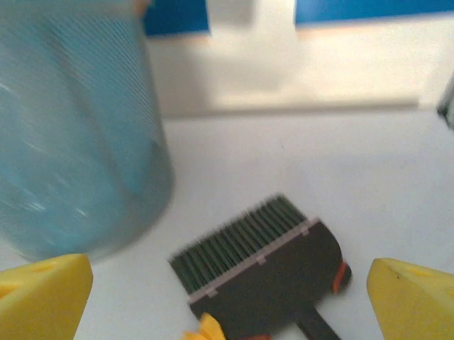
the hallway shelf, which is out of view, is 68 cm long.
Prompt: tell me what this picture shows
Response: a dark brush-like object with a ridged or bristled side lies on a white surface near a light blue mesh container, with yellow gripper fingers at the edges and a bit of something orange-yellow at the bottom.

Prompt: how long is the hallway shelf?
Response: 68 cm

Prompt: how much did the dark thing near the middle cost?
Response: i can't tell what it cost from a photo.

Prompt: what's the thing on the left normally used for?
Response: it looks like a mesh container, which is normally used for holding things.

Prompt: How should I move, left or right, to get my gripper in line with the yellow scrap at pixel x=206, y=329?
Response: left

